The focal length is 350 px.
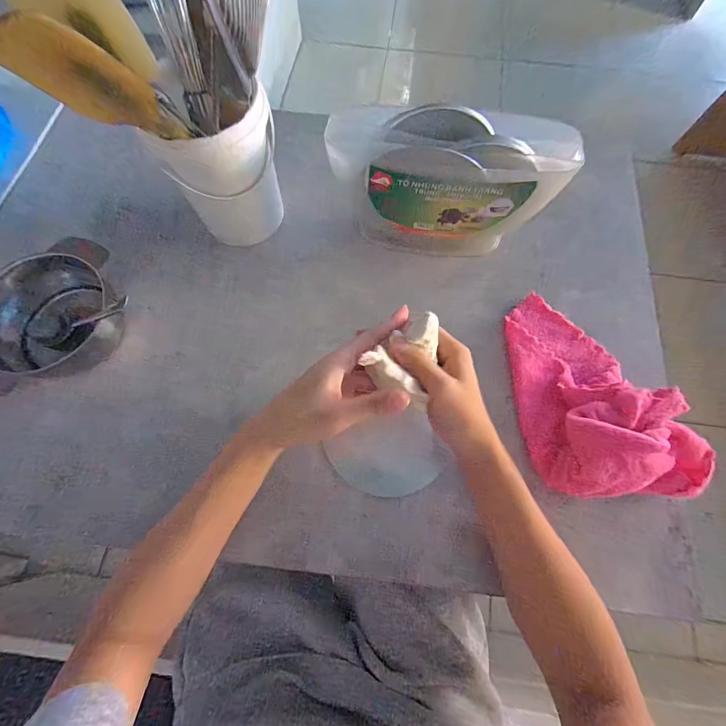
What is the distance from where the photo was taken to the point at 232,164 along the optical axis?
312 millimetres

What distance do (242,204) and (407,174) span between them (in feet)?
0.607

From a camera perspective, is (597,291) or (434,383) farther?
(597,291)

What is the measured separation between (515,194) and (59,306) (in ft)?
1.615

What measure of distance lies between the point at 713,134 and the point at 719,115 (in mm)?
52

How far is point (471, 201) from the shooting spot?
0.335 meters

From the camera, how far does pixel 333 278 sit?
40.8 cm

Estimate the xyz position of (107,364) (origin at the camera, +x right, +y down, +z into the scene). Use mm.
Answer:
(-258, 1, 353)

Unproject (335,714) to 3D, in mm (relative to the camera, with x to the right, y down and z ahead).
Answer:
(-25, 320, 319)

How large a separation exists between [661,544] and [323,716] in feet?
1.140

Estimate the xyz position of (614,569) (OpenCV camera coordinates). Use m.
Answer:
(0.229, 0.187, 0.318)

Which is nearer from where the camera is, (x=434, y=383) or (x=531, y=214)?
(x=434, y=383)

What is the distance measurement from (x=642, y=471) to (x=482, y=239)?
0.285 meters

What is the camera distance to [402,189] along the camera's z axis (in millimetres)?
332

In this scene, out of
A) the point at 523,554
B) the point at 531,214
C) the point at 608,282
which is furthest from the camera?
the point at 608,282

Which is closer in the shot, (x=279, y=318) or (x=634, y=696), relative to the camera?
(x=634, y=696)

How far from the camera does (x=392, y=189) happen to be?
0.333 m

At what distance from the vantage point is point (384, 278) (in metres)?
0.410

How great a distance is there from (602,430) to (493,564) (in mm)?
150

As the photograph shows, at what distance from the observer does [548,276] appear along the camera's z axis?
1.349 ft

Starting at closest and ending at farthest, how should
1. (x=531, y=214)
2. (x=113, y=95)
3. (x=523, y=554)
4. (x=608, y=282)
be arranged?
(x=113, y=95)
(x=523, y=554)
(x=531, y=214)
(x=608, y=282)

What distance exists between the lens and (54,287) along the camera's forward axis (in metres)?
0.386

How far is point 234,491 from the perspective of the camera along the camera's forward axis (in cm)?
27.8
